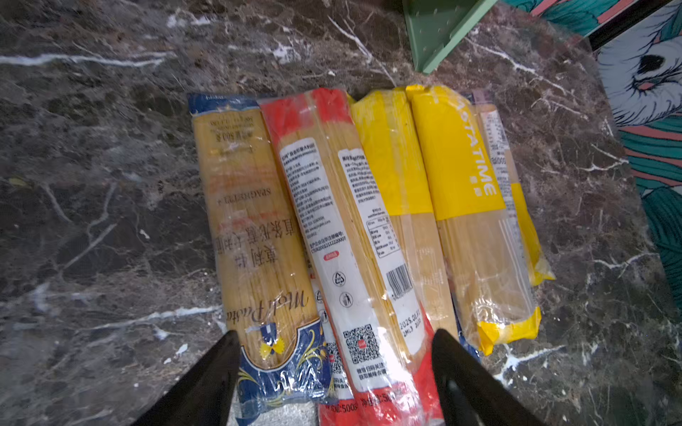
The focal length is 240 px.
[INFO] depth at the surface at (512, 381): 0.288 m.
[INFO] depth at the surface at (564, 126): 0.449 m.
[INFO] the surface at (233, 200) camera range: 0.205 m.
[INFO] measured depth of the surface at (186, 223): 0.219 m.
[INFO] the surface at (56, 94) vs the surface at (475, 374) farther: The surface at (56, 94).
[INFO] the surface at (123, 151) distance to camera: 0.216 m.
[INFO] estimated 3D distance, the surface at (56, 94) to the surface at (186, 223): 0.154 m.
